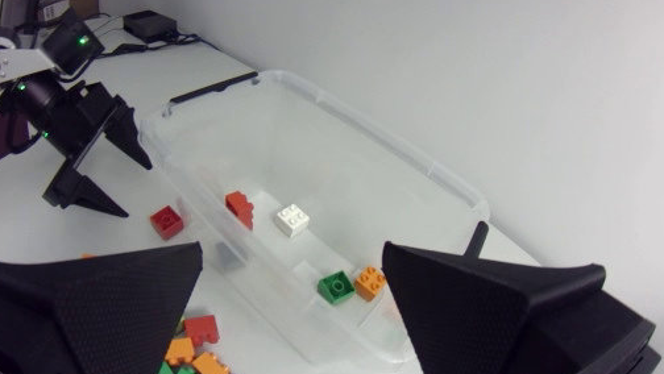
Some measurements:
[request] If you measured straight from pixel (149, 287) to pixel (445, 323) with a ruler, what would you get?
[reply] roughly 0.074 metres
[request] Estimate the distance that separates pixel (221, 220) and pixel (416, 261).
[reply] roughly 0.129 metres
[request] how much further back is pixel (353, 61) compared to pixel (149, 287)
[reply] roughly 0.490 metres
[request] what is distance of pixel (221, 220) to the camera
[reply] roughly 0.174 metres
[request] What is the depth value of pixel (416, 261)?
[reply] roughly 0.084 metres
